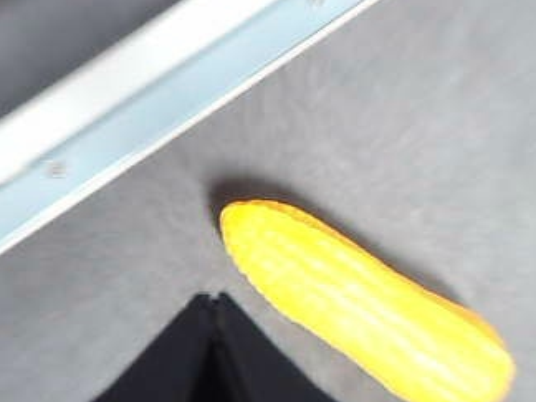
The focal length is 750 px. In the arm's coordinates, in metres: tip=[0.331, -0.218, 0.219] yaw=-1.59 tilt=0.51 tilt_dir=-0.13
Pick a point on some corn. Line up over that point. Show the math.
Corn: at (424, 346)
Where the gripper would land: (184, 302)
Gap right in the image ≈ 0.094 m
Gap up in the image ≈ -0.016 m
Image right, in the arm's axes = (cos(yaw), sin(yaw)) = (cos(-1.59), sin(-1.59)) = (-0.019, -1.000)
Image up, in the arm's axes = (-sin(yaw), cos(yaw)) = (1.000, -0.019)
Move = gap right · image right + gap up · image up = 0.094 · (-0.019, -1.000) + (-0.016) · (1.000, -0.019) = (-0.018, -0.094) m
Goal = tip + move = (0.331, -0.218) + (-0.018, -0.094) = (0.313, -0.312) m
Distance to move = √((-0.018)² + (-0.094)²) = 0.096 m
Lined up to begin with (within 0.02 m)? 0.096 ≥ 0.02, so no
